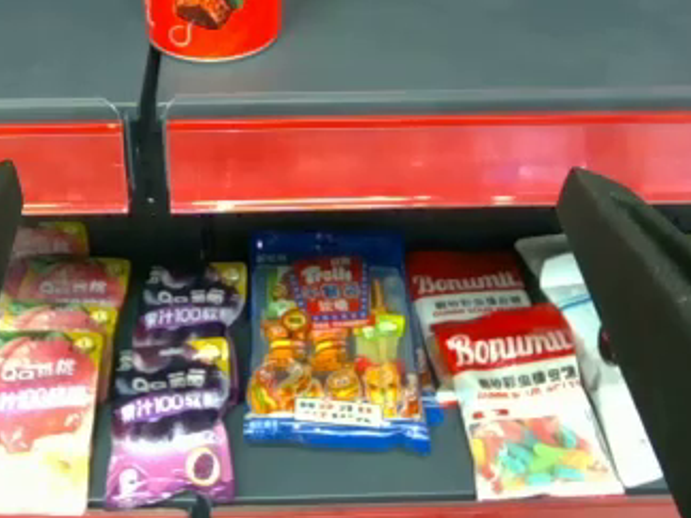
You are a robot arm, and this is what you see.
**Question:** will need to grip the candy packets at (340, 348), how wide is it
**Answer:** 156 millimeters

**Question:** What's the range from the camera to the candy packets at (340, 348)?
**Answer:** 651 millimeters

